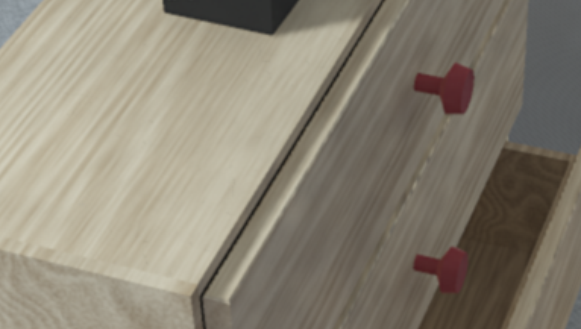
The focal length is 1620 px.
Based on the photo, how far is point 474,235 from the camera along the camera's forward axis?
122.4 cm

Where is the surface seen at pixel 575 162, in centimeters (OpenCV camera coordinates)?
(19.5, -0.1, 110.9)

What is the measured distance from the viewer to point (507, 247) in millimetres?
1219

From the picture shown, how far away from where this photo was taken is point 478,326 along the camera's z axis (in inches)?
45.51

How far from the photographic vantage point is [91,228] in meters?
0.674

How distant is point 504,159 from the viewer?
1167mm

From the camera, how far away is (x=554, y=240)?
1.050 metres

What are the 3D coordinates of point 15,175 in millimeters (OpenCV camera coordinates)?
(-119, 5, 703)

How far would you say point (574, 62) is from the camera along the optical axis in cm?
281.4

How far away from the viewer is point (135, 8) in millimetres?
798

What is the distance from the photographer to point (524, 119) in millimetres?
2699
